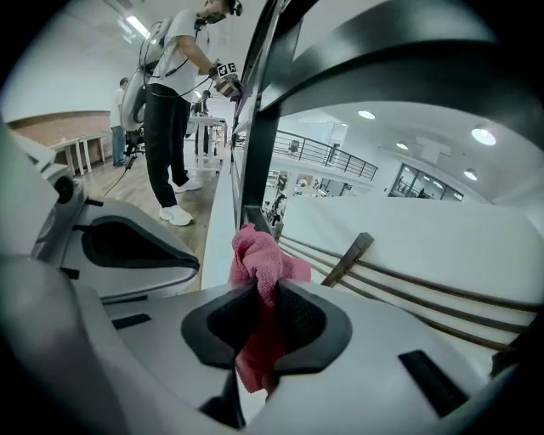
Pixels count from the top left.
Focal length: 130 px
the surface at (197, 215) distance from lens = 36.2 in.
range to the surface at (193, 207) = 39.3 in.
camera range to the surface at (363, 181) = 238.8 in.
